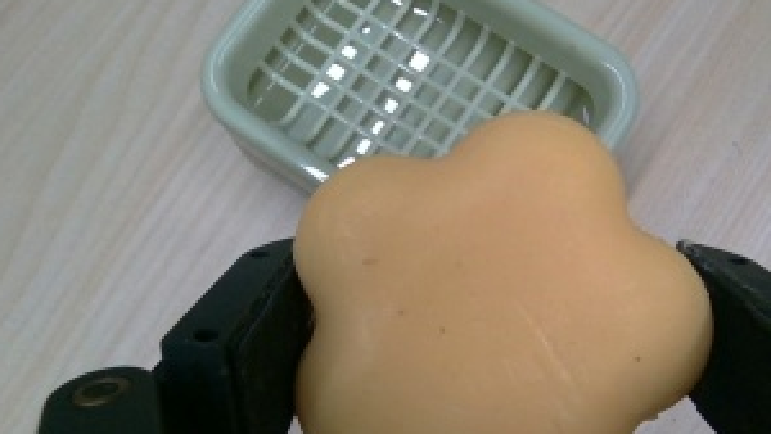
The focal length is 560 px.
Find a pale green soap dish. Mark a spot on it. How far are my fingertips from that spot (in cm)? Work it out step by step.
Where the fingertips would meet: at (504, 290), depth ≈ 11.2 cm
Pale green soap dish: at (366, 60), depth ≈ 18.9 cm
Forward = object depth - fingertip depth = 18.9 - 11.2 = 7.7 cm
Right of the fingertips ≈ -4.0 cm
Down from the fingertips ≈ -7.7 cm
Distance = √(forward² + right² + down²) = √(7.7² + (-4.0)² + (-7.7)²) = 11.6 cm
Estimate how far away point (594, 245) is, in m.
0.079
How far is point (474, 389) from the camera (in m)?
0.076
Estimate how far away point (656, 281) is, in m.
0.078
